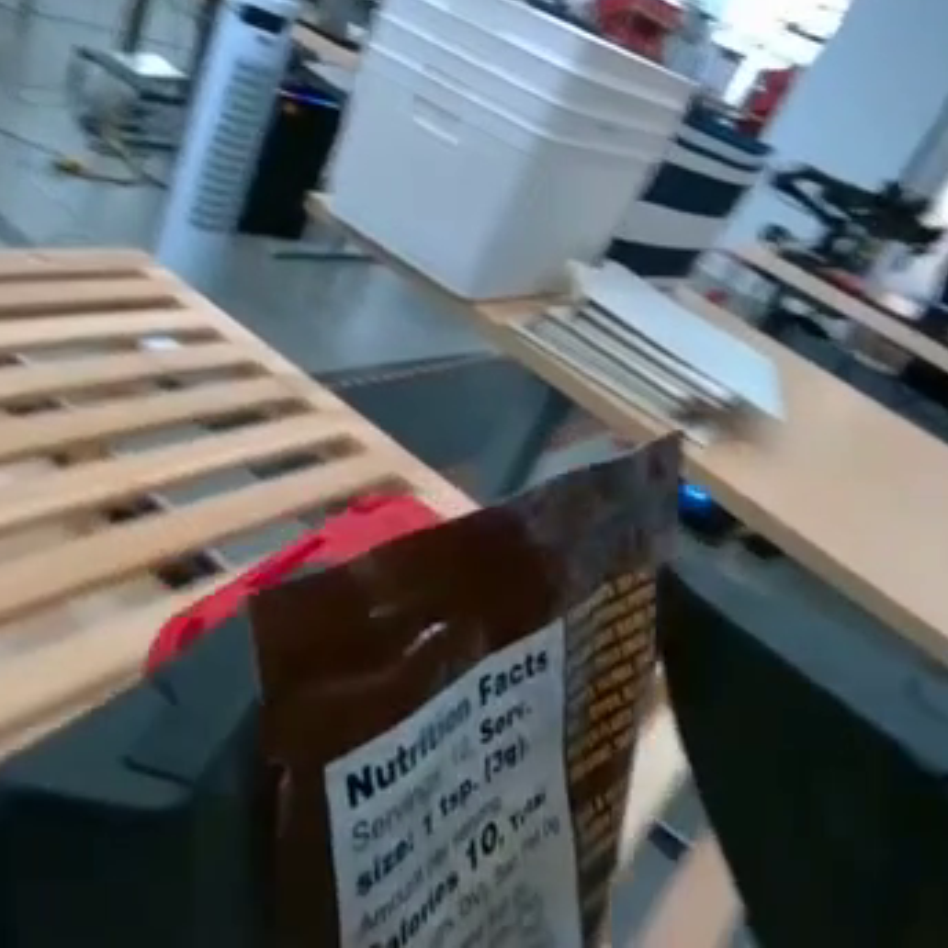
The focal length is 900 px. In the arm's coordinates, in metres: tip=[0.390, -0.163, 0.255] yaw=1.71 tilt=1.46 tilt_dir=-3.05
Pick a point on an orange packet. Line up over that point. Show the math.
Orange packet: at (469, 742)
Where the gripper would land: (500, 608)
Offset right in the image ≈ -0.002 m
Offset up in the image ≈ -0.015 m
Image right, in the arm's axes = (cos(yaw), sin(yaw)) = (cos(1.71), sin(1.71)) = (-0.139, 0.990)
Image up, in the arm's axes = (-sin(yaw), cos(yaw)) = (-0.990, -0.139)
Move = offset right * image right + offset up * image up = -0.002 * (-0.139, 0.990) + (-0.015) * (-0.990, -0.139) = (0.015, 0.000) m
Goal = tip + move = (0.390, -0.163) + (0.015, 0.000) = (0.405, -0.163) m
Length of the move = sqrt(0.015^2 + 0.000^2) = 0.015 m
Lined up before the move (within 0.02 m)? 0.015 < 0.02, so yes
